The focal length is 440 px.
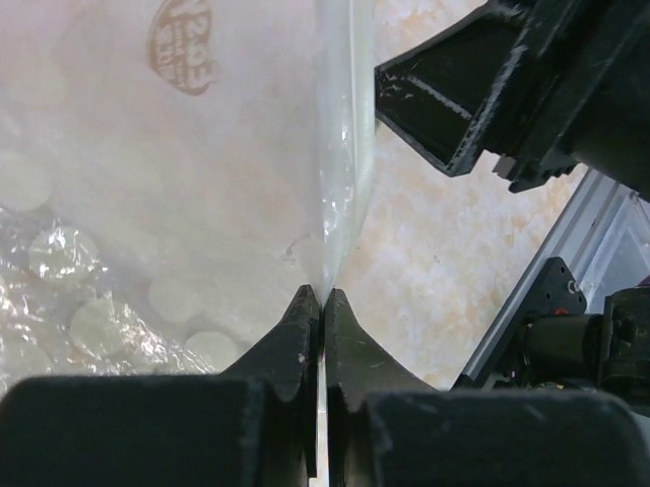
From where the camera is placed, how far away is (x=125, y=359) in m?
0.23

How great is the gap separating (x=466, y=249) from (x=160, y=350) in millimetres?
267

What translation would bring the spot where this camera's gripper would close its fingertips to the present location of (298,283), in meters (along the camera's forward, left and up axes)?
(0.143, 0.017, -0.007)

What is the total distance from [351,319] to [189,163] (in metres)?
0.19

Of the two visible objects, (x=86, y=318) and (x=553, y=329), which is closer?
(x=86, y=318)

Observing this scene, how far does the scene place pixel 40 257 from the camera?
215mm

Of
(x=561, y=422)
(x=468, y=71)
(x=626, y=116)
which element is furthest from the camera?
(x=468, y=71)

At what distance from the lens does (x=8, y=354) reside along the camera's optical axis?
0.20m

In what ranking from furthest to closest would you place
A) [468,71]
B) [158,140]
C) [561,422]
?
[158,140] → [468,71] → [561,422]

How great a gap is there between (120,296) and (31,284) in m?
0.04

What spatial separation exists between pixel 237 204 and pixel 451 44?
6.06 inches

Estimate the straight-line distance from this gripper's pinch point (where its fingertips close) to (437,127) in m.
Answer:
0.10

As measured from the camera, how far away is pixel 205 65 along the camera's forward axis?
27.8cm

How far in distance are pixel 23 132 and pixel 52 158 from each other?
18 mm

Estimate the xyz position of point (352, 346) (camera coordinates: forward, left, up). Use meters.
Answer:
(0.093, -0.006, -0.022)

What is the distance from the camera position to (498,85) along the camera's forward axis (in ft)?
0.54

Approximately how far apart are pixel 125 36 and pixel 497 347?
366mm

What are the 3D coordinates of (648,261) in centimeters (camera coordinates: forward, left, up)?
(57.1, -42.2, -2.3)

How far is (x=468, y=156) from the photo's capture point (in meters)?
0.18

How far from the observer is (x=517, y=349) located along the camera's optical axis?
0.39m

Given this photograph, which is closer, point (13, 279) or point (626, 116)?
point (626, 116)

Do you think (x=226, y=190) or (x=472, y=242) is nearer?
(x=226, y=190)

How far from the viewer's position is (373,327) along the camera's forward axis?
321mm

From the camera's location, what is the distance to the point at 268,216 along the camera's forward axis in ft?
0.94

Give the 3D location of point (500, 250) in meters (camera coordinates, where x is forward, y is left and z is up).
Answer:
(0.413, -0.165, -0.006)

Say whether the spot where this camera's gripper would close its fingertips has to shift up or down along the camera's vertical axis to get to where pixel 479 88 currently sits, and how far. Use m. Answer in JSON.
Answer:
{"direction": "up", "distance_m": 0.082}

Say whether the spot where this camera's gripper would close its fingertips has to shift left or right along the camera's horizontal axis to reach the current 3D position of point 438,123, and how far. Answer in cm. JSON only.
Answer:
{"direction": "right", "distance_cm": 5.1}
